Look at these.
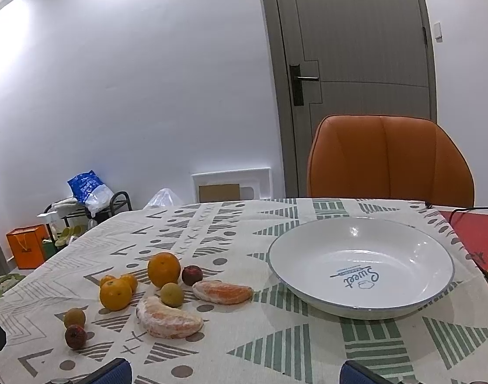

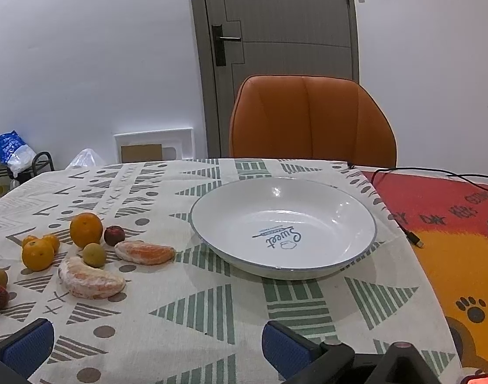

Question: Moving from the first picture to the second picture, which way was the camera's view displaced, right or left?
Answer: Right

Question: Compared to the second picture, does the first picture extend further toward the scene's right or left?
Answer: Left

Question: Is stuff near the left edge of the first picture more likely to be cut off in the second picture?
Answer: Yes

